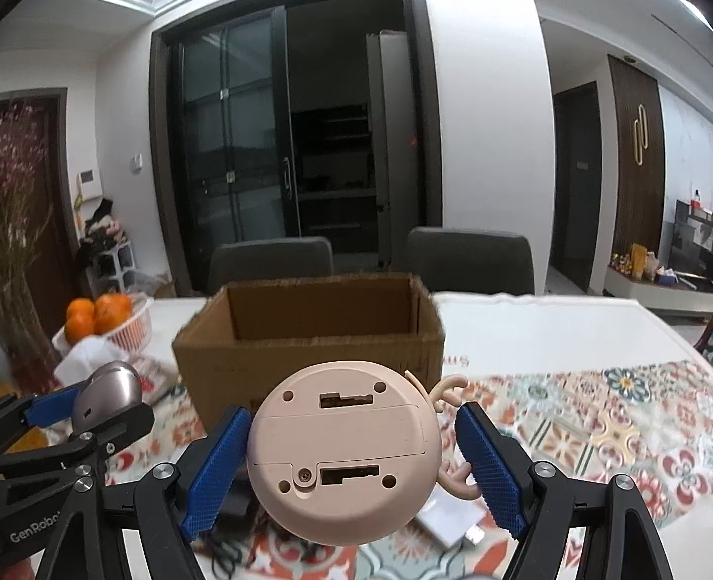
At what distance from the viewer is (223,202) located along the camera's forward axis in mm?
1601

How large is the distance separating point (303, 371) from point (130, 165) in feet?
6.77

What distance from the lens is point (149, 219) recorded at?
1.55 m

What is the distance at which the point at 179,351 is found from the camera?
0.23m

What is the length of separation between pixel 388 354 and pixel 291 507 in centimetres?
15.2

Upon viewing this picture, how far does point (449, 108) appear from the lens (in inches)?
47.29

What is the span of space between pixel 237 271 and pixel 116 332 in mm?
395

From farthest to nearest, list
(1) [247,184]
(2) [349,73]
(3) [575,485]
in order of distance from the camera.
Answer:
1. (2) [349,73]
2. (1) [247,184]
3. (3) [575,485]

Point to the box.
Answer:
(317, 340)

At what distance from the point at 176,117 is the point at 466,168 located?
63.88 inches

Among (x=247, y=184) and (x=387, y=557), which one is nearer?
(x=387, y=557)

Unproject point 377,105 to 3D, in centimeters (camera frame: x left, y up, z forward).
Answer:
(-11.4, 99.0, 144.3)

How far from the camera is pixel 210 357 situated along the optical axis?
226mm

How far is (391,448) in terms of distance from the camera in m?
0.09

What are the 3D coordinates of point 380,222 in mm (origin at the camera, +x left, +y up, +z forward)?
(-134, 379, 1699)

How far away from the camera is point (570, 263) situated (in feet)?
9.17

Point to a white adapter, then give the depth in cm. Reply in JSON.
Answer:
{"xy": [453, 523], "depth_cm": 19.2}

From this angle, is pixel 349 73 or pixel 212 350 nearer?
pixel 212 350

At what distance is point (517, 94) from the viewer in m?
1.12
